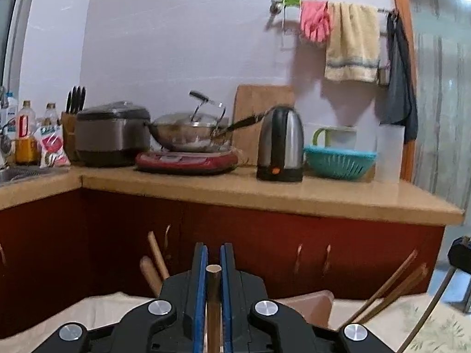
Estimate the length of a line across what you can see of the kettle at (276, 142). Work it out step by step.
Actual span ~ 13.4 cm
Edge pixels: (259, 141), (303, 144)
Span in pixels = sqrt((303 - 259)**2 + (144 - 141)**2) = 44 px
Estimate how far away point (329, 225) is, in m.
0.652
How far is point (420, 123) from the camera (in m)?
1.210
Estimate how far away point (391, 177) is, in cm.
90.2
